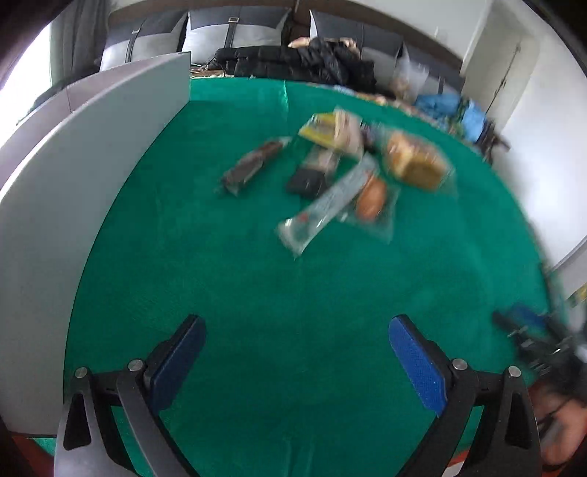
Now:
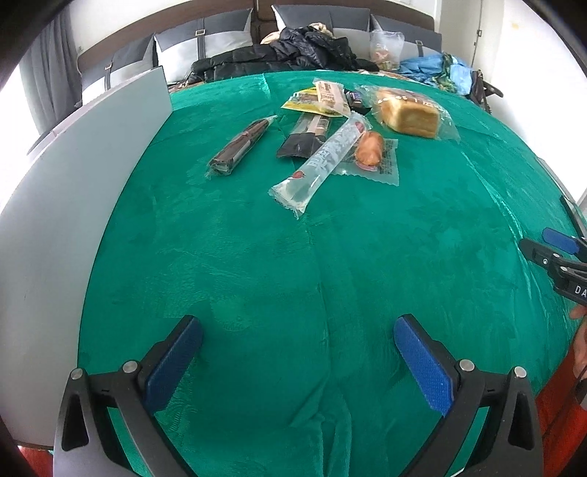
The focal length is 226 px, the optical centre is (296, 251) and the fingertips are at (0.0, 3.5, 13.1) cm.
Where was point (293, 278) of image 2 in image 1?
[282, 315]
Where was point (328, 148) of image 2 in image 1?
[335, 194]
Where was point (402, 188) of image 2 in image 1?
[393, 242]
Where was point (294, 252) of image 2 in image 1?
[287, 291]
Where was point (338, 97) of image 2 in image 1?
[354, 136]
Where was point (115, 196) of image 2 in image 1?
[117, 186]
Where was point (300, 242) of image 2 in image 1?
[293, 282]
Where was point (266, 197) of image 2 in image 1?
[270, 232]
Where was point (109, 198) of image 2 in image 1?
[111, 187]
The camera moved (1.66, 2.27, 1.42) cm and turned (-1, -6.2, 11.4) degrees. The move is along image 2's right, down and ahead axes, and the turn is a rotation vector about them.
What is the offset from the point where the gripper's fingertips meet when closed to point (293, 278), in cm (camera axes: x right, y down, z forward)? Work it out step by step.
In image 1: (282, 315)
Lens distortion: small
Without the rotation = (282, 315) rotated by (1, 6.2, -11.4) degrees = (319, 310)
Disparity in y = 310 - 278 = 32 px
Pixels from centre = 310 - 251 = 59 px
Depth = (focal length * move down - pixels from centre * move ahead) / disparity = (226 * 2.27 - 59 * 1.42) / 32 = (513.02 - 83.78) / 32 = 429.24 / 32 = 13.4 cm
Right of the camera = (x - centre x) * depth / focal length = (293 - 296) * 13.4 / 226 = -0.2 cm
Down from the camera = (y - centre y) * depth / focal length = (278 - 251) * 13.4 / 226 = 1.6 cm
From the fingertips = (right, down, depth) - fingertips = (-0.2, 1.6, 13.4) - (0.0, 3.5, 13.1) = (-0.2, -1.9, 0.3) cm
Between the fingers? maybe
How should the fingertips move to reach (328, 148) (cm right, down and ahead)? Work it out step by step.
In image 1: (335, 194)
Lens distortion: too large to triangulate
Depth ~ 16.9 cm
Right of the camera ~ 2.6 cm
Down from the camera ~ -8.4 cm
From the fingertips = (right, down, depth) - fingertips = (2.6, -8.4, 16.9) - (0.0, 3.5, 13.1) = (2.6, -11.9, 3.8) cm
Between the fingers? no
